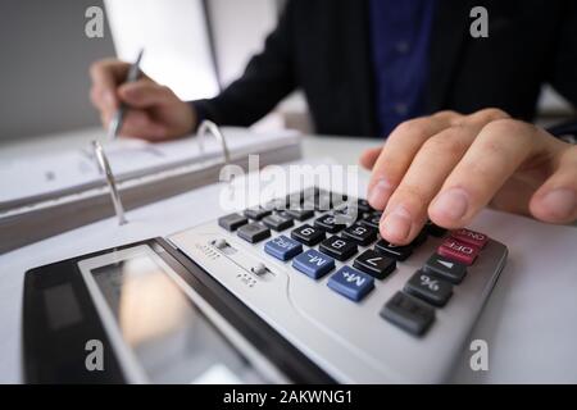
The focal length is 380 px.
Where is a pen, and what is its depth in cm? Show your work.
Position in the image: (123, 106)
Opposite edges: (110, 139), (141, 49)
Size in pixels = √((141 - 110)² + (139 - 49)²) = 95 px
True size ≈ 12.0 cm
Distance from the camera = focal length × true size / size in pixels = 380 × 12.0 / 95 = 48.0 cm
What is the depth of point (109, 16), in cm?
40.3
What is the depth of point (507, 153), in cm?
21.7
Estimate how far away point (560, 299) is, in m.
0.188
